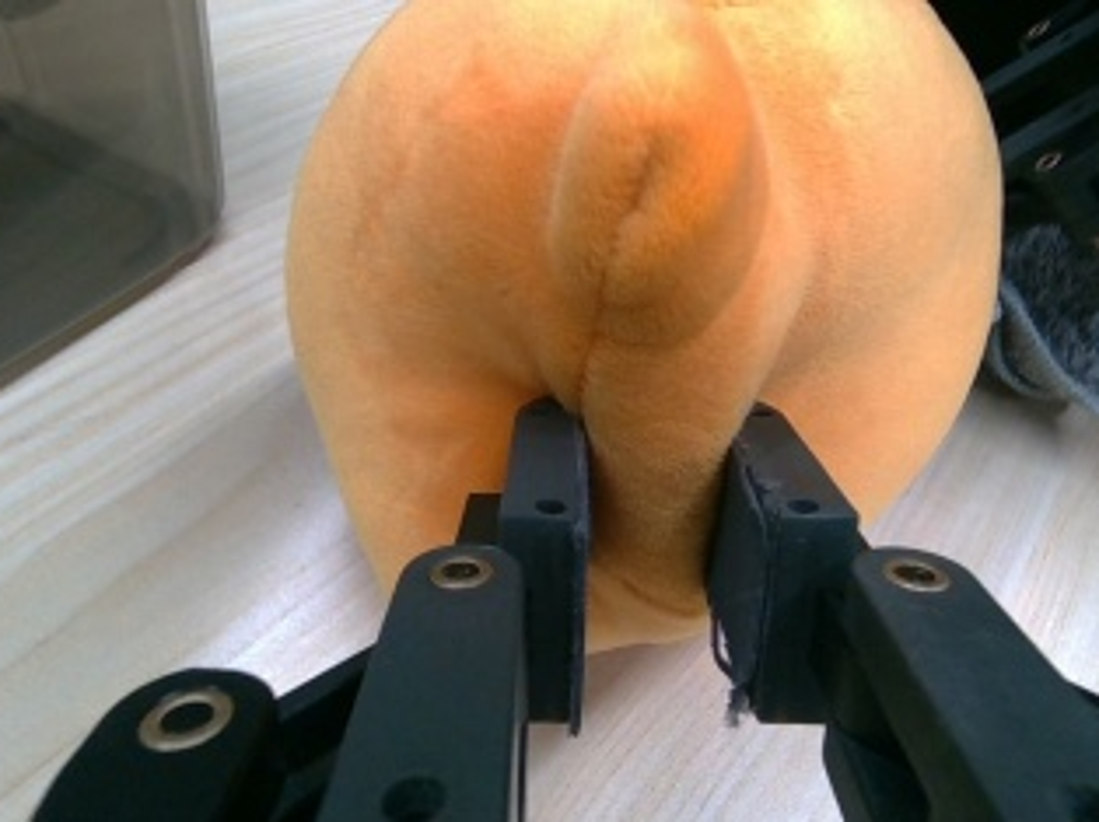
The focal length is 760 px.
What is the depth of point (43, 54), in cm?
14.7
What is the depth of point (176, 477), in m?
0.167
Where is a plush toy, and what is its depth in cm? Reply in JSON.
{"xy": [645, 201], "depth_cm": 7.2}
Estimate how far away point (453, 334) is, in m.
0.094
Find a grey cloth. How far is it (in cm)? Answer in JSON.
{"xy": [1076, 327], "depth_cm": 20.0}
